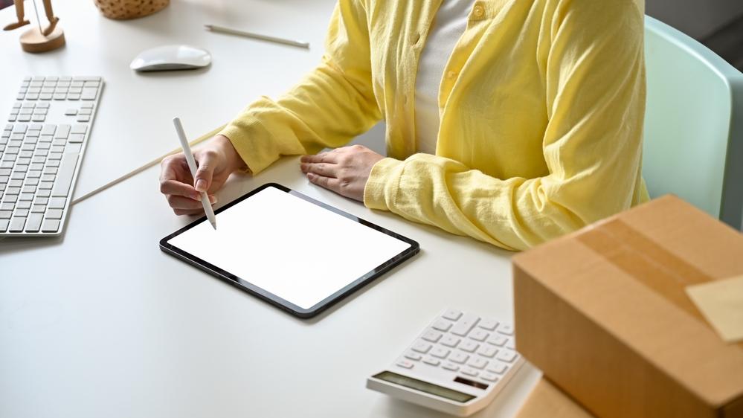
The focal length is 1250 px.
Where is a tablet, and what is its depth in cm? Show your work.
Position in the image: (289, 248)
Endpoints: (162, 239), (412, 255)
Size in pixels = √((412 - 162)² + (255 - 239)²) = 251 px
Real size ≈ 28.1 cm
Distance from the camera = focal length × real size / size in pixels = 1250 × 28.1 / 251 = 139.9 cm
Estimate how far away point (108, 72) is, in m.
1.842
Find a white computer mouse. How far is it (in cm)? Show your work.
Position in the image: (171, 59)
Endpoints: (129, 64), (210, 55)
Size in pixels = √((210 - 129)² + (64 - 55)²) = 81 px
Real size ≈ 11.9 cm
Distance from the camera = focal length × real size / size in pixels = 1250 × 11.9 / 81 = 183.6 cm
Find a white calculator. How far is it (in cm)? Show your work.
Position in the image: (453, 364)
Endpoints: (370, 388), (514, 341)
Size in pixels = √((514 - 370)² + (388 - 341)²) = 151 px
Real size ≈ 14.7 cm
Distance from the camera = focal length × real size / size in pixels = 1250 × 14.7 / 151 = 121.7 cm
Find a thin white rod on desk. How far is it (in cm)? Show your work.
Position in the image: (256, 36)
Endpoints: (204, 26), (309, 46)
Size in pixels = √((309 - 204)² + (46 - 26)²) = 107 px
Real size ≈ 16.7 cm
Distance from the camera = focal length × real size / size in pixels = 1250 × 16.7 / 107 = 195.1 cm
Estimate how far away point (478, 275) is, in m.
1.344
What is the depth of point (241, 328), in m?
1.297
